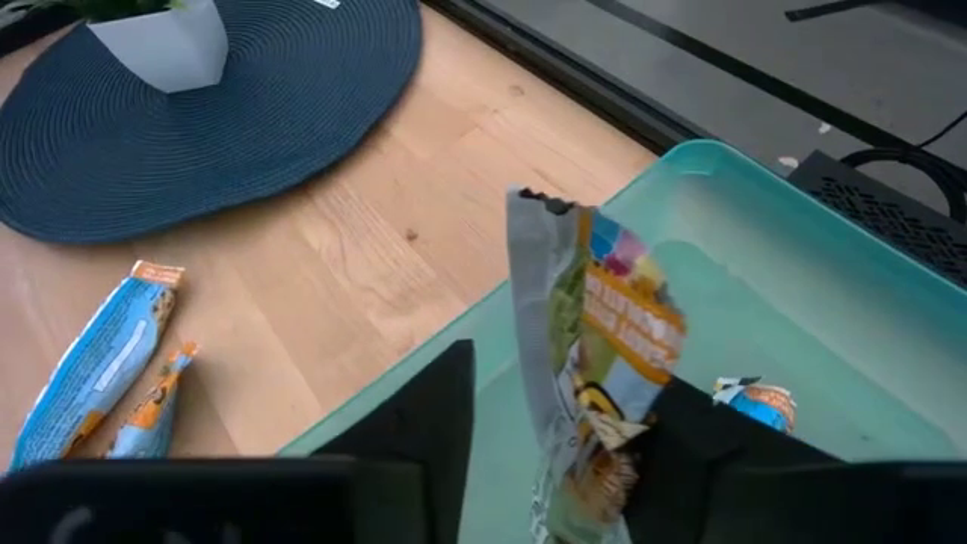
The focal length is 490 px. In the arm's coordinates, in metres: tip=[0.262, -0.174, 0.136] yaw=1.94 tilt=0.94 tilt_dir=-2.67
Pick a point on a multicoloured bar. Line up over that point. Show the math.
Multicoloured bar: at (605, 363)
Going straight down, the gripper lands at: (533, 358)
Error right in the image ≈ 0.012 m
Error up in the image ≈ -0.012 m
Image right, in the arm's axes = (cos(yaw), sin(yaw)) = (cos(1.94), sin(1.94)) = (-0.361, 0.933)
Image up, in the arm's axes = (-sin(yaw), cos(yaw)) = (-0.933, -0.361)
Move = error right · image right + error up · image up = 0.012 · (-0.361, 0.933) + (-0.012) · (-0.933, -0.361) = (0.007, 0.016) m
Target = tip + move = (0.262, -0.174) + (0.007, 0.016) = (0.269, -0.158) m
Length of the move = √(0.007² + 0.016²) = 0.017 m
Lined up before the move (within 0.02 m)? 0.017 < 0.02, so yes
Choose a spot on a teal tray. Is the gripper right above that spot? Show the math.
Teal tray: at (846, 272)
Going straight down, the gripper lands at: (533, 358)
Error right in the image ≈ 0.145 m
Error up in the image ≈ 0.082 m
Image right, in the arm's axes = (cos(yaw), sin(yaw)) = (cos(1.94), sin(1.94)) = (-0.361, 0.933)
Image up, in the arm's axes = (-sin(yaw), cos(yaw)) = (-0.933, -0.361)
Move = error right · image right + error up · image up = 0.145 · (-0.361, 0.933) + 0.082 · (-0.933, -0.361) = (-0.129, 0.106) m
Target = tip + move = (0.262, -0.174) + (-0.129, 0.106) = (0.133, -0.068) m
Length of the move = √((-0.129)² + 0.106²) = 0.167 m
Lined up (within 0.02 m)? 0.167 ≥ 0.02, so no
